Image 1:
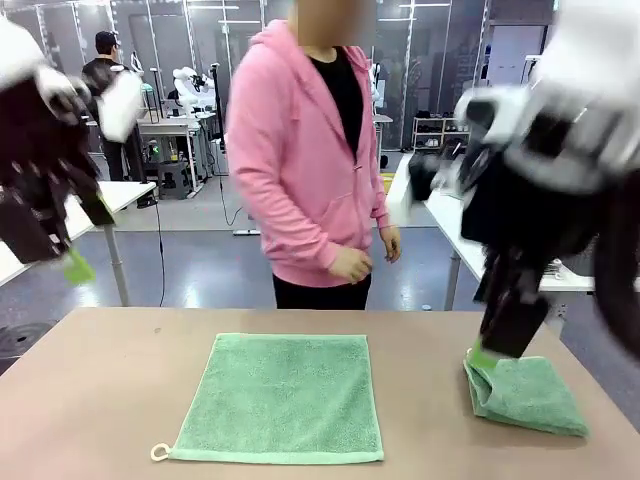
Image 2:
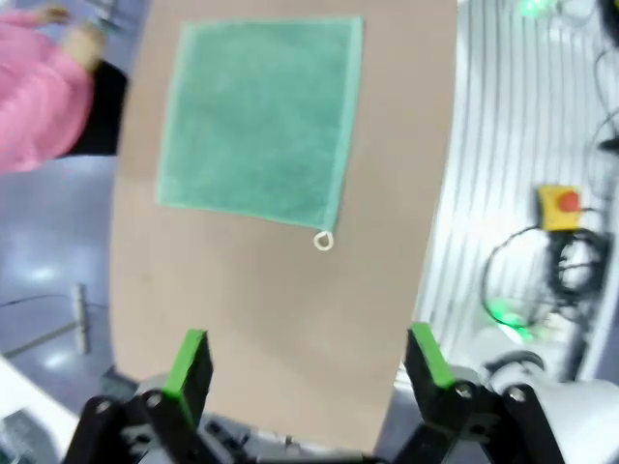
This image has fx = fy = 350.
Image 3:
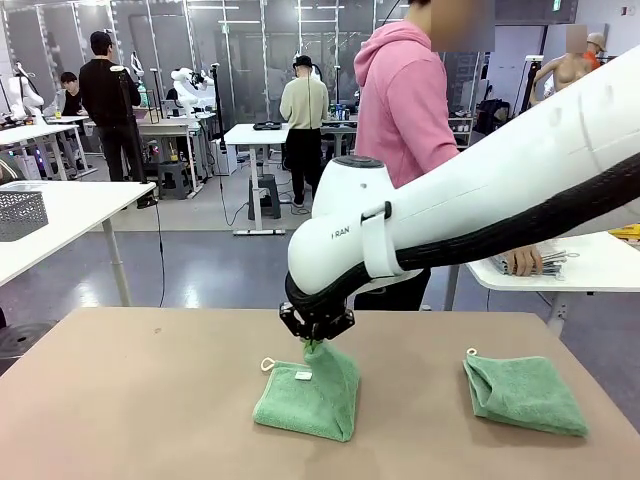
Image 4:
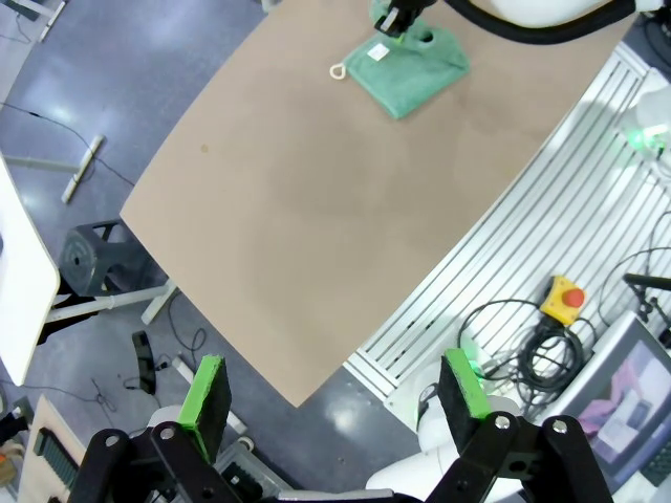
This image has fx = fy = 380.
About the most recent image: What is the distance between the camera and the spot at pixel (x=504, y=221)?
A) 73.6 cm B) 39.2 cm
A)
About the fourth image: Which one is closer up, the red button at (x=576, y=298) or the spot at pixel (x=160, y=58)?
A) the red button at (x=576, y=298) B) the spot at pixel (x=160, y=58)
A)
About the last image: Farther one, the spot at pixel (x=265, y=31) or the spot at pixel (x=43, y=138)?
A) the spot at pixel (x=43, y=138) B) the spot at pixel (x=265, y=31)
A)
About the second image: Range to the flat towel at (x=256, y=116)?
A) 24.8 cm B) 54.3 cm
B)
